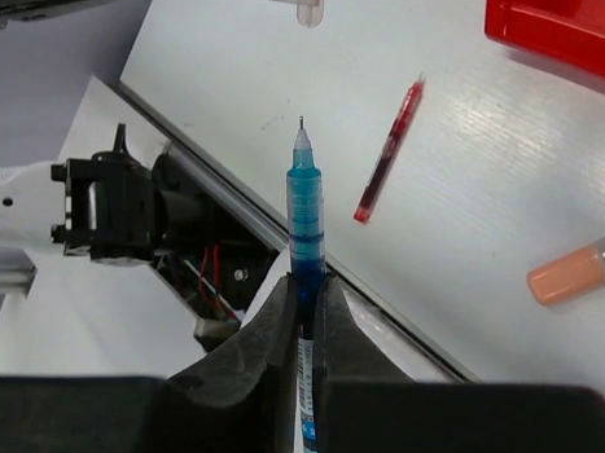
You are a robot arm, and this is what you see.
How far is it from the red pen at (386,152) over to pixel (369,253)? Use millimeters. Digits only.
80
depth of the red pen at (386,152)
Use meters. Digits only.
0.394
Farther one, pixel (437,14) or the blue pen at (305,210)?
pixel (437,14)
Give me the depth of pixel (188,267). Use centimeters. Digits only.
52.7
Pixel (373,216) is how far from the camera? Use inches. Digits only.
15.8
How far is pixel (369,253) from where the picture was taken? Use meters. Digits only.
0.401
